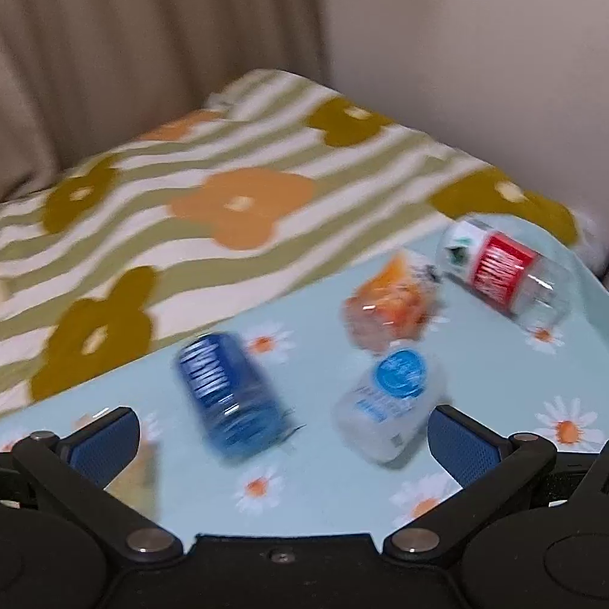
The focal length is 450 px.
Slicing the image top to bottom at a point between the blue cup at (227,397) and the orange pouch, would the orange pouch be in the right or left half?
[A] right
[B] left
A
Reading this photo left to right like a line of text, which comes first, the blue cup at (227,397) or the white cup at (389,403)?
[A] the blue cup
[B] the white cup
A
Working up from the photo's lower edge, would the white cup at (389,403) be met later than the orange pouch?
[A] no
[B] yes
A
